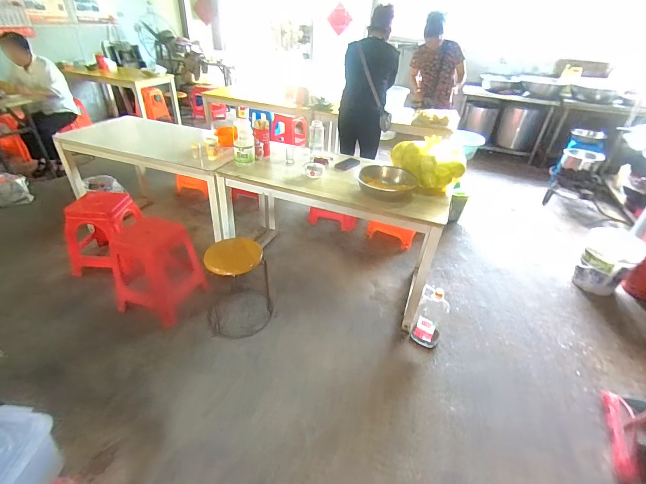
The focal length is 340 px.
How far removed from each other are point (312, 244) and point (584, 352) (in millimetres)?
1677

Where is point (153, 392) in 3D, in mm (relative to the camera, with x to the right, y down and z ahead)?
(-749, 663, 1479)

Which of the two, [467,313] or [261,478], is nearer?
[261,478]

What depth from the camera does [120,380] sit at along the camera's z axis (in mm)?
1499

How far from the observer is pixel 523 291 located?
218.2 cm

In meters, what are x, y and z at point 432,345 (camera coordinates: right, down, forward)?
(0.576, 0.547, 1.773)

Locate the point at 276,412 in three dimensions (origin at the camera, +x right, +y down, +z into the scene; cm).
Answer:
(-20.0, 73.8, 145.2)

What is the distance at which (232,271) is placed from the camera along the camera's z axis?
62.50 inches

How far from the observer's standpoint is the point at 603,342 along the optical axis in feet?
6.072

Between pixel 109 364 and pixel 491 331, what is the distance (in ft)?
6.425

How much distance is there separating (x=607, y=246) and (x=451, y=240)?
0.941 m

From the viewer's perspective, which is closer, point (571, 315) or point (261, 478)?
point (261, 478)

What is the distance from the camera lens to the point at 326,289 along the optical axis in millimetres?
2068

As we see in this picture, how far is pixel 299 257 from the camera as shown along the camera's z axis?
227.8 centimetres

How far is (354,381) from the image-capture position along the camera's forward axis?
1.598 m

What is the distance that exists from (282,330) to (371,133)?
66.75 inches

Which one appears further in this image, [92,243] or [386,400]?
[92,243]

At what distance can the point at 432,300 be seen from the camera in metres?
1.710

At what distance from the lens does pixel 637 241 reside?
198.7 cm

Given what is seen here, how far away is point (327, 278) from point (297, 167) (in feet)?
2.350

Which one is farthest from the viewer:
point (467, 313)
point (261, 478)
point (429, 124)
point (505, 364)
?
point (429, 124)

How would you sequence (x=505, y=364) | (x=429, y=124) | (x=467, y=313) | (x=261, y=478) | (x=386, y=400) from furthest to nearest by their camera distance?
(x=429, y=124) > (x=467, y=313) > (x=505, y=364) > (x=386, y=400) > (x=261, y=478)

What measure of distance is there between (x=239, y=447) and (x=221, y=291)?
0.799 m
